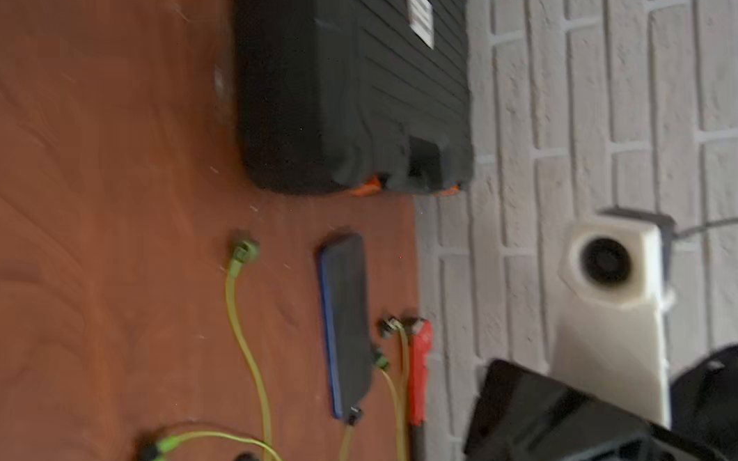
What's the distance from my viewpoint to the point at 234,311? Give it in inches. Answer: 12.3 inches
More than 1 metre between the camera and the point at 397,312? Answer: nope
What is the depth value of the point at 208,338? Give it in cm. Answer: 29.3 centimetres
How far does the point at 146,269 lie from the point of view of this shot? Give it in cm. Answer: 25.5 centimetres
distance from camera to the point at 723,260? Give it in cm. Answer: 53.5 centimetres
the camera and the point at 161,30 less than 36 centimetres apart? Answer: yep
